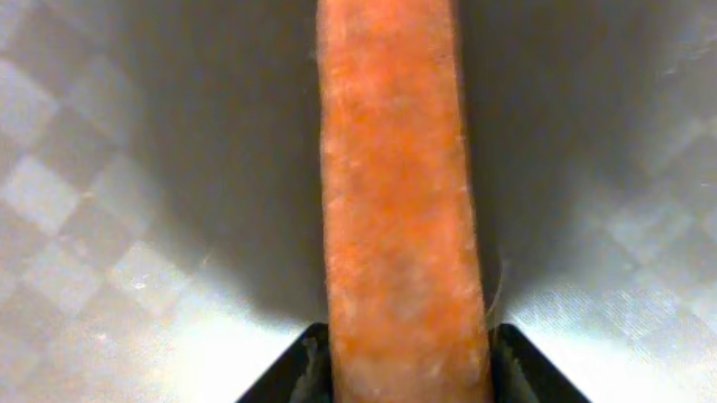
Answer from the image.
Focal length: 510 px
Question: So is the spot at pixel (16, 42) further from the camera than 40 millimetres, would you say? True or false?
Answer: True

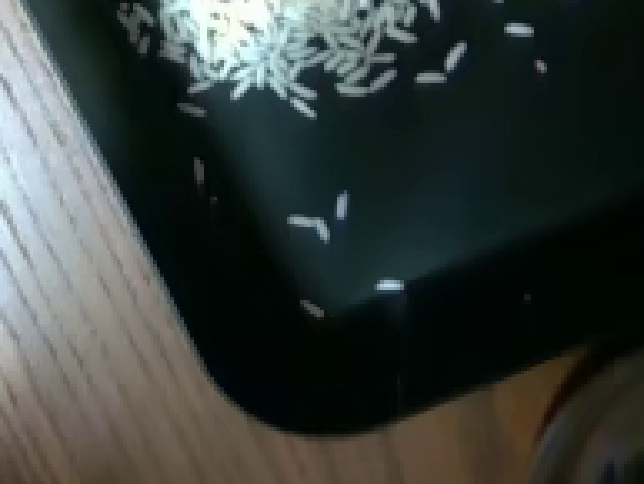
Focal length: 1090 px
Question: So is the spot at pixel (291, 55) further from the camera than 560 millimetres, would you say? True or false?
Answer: False

